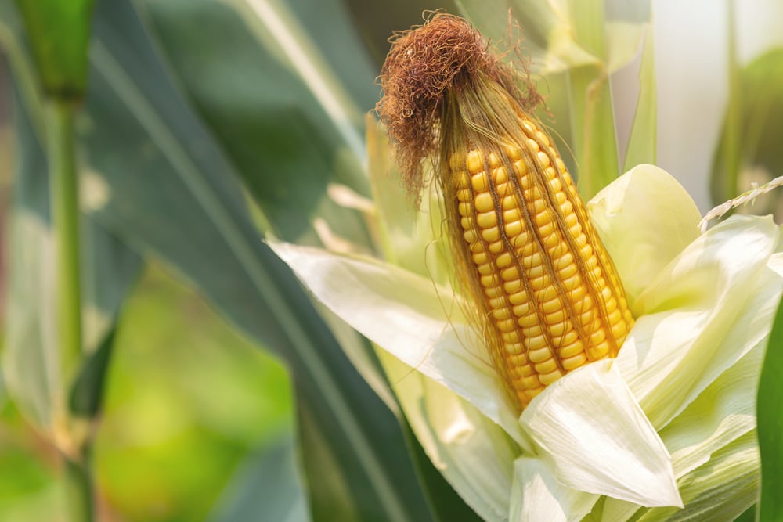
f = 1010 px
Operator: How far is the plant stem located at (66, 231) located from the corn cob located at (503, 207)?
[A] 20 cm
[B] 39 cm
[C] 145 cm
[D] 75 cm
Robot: B
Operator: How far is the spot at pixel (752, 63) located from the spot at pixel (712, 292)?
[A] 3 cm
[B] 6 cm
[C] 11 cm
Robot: C
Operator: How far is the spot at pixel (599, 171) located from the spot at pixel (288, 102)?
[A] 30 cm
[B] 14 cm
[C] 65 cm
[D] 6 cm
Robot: A
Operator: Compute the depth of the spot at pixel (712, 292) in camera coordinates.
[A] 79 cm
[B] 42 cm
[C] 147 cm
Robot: B
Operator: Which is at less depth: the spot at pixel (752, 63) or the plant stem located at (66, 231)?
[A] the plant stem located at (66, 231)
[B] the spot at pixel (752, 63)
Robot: B
